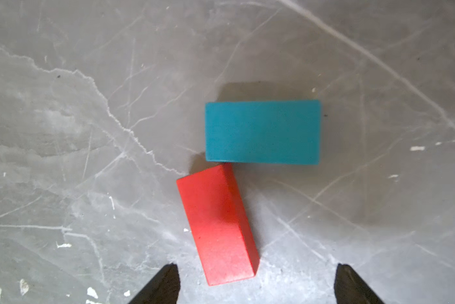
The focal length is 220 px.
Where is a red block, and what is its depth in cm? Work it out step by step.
Position in the image: (219, 224)
Edges: (202, 170), (236, 281)
Span in pixels = √((236 - 202)² + (281 - 170)²) = 116 px
Physical span ≈ 5.9 cm
Distance from the camera = focal length × physical span / span in pixels = 220 × 5.9 / 116 = 11.2 cm
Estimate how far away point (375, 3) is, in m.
0.109
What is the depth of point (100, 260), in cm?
15.7
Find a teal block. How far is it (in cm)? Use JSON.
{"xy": [262, 130], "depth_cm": 11.1}
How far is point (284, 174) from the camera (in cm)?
12.6
